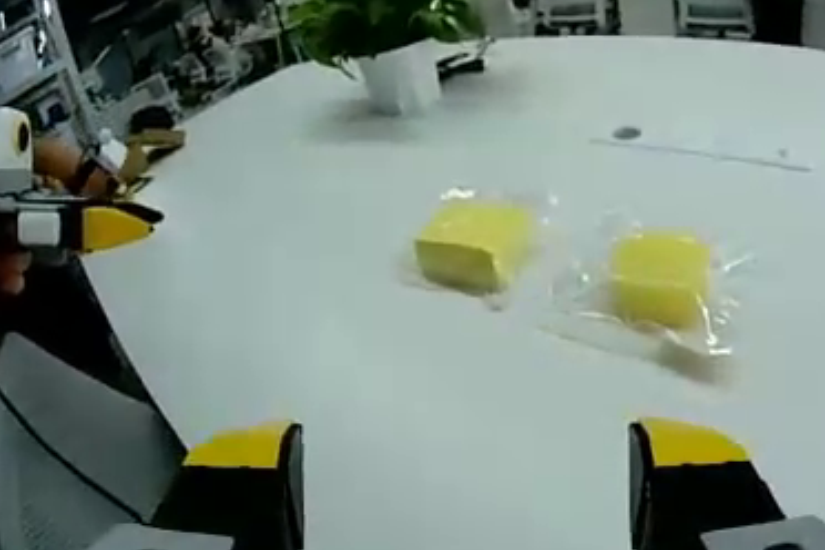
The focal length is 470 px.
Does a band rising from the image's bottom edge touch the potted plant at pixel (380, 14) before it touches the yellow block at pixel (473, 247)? No
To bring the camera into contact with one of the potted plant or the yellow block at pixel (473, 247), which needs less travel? The yellow block
